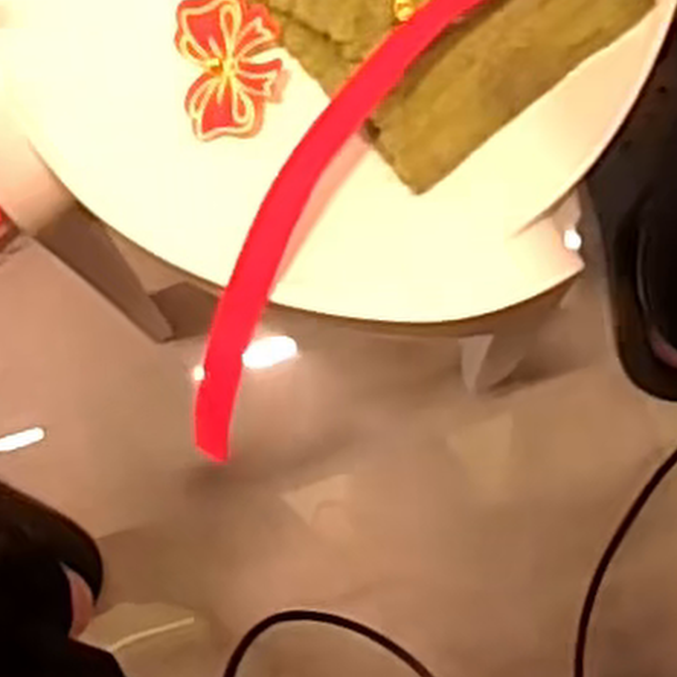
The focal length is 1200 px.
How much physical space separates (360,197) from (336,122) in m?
0.033

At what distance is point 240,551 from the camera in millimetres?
875

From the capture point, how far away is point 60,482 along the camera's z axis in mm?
872

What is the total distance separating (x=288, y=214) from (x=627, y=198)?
45.9 centimetres

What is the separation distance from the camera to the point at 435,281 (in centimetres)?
43.8

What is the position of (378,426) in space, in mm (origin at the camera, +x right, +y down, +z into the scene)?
(29, 64, 867)

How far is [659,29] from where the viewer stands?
17.00 inches

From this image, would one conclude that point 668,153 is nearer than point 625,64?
No

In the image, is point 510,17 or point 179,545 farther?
point 179,545

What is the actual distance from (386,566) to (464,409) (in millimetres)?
131

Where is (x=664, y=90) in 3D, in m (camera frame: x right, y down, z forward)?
(0.201, -0.151, 0.760)

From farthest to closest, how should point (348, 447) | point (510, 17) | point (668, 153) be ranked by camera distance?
point (348, 447) > point (668, 153) > point (510, 17)

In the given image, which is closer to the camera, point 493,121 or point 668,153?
point 493,121

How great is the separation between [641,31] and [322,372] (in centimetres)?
45.6

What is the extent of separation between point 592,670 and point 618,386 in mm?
210

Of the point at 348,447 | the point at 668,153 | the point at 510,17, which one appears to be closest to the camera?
the point at 510,17

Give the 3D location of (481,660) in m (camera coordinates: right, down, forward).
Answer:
(0.111, 0.249, 0.904)

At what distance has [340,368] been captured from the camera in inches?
33.58

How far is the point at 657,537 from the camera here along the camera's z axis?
2.748ft

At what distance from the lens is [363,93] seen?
415mm

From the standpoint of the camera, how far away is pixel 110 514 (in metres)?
0.873

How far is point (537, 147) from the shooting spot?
434 millimetres
